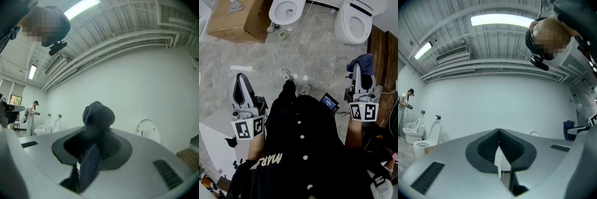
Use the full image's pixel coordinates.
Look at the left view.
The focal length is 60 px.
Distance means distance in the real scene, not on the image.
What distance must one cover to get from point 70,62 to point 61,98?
1.391m

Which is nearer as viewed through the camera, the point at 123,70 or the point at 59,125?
the point at 123,70

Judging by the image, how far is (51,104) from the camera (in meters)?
2.346

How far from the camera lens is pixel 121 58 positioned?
1269 millimetres

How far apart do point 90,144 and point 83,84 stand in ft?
5.460

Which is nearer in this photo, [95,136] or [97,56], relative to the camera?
[95,136]

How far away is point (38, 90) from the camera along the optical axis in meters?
2.455

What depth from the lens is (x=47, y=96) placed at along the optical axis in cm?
289.8

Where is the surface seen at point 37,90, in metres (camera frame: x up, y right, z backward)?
(0.555, -3.653, -2.383)

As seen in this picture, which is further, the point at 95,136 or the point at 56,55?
the point at 56,55

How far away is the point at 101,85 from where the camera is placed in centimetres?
134.8

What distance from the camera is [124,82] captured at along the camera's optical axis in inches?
44.57

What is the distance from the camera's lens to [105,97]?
123.7 cm

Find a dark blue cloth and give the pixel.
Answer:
(97,115)

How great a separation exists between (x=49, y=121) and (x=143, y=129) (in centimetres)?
346.4

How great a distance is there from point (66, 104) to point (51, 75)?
1.411 meters

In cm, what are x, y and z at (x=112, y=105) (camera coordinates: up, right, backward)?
(-12.4, 25.3, -113.6)

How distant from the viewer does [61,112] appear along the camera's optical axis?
71.92 inches
